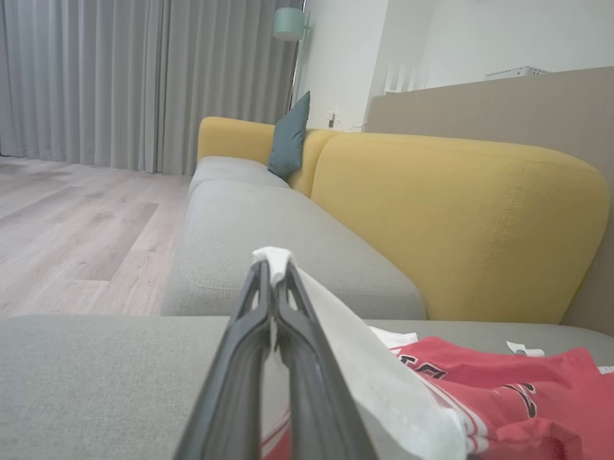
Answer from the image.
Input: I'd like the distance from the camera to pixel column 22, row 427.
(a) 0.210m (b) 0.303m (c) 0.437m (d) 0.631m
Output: (a)
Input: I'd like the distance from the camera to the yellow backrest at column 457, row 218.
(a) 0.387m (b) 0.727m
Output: (b)
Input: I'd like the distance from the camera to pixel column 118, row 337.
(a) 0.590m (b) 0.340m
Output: (b)
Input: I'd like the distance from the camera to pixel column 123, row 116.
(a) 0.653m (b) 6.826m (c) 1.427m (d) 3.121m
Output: (d)
